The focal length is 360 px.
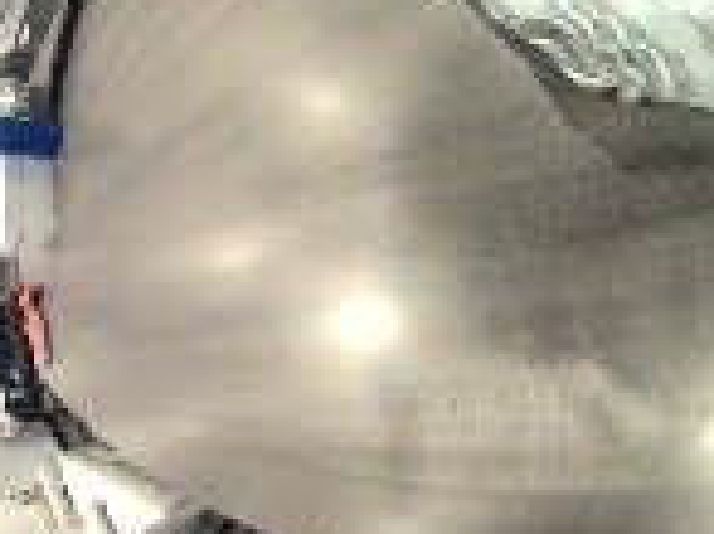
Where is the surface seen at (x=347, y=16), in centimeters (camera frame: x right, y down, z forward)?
(-0.6, -17.8, 23.2)

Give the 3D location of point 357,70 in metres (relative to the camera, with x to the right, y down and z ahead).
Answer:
(0.000, -0.132, 0.229)

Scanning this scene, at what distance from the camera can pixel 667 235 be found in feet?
0.468

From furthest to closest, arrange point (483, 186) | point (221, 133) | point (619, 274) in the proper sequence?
point (221, 133) → point (483, 186) → point (619, 274)

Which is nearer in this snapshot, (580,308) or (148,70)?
(580,308)

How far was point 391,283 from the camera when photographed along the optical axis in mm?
221

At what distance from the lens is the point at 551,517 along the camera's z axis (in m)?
0.168

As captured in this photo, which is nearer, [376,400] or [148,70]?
[376,400]

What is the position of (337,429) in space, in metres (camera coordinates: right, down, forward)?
(-0.014, 0.117, 0.245)

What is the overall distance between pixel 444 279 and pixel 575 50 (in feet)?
0.443

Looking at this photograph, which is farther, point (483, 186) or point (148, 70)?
point (148, 70)

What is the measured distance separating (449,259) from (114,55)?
1.892 ft

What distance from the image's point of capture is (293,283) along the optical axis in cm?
26.1

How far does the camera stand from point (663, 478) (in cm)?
13.8

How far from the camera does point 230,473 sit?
0.315 m

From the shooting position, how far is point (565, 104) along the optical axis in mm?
166

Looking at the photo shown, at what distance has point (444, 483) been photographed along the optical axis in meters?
0.203

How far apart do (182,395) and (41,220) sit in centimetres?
51.6

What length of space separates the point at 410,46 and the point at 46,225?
0.720 meters

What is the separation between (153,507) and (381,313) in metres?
1.554

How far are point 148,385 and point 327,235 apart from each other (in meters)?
0.327

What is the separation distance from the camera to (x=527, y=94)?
176 mm

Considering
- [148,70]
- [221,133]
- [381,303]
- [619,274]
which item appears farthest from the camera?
[148,70]
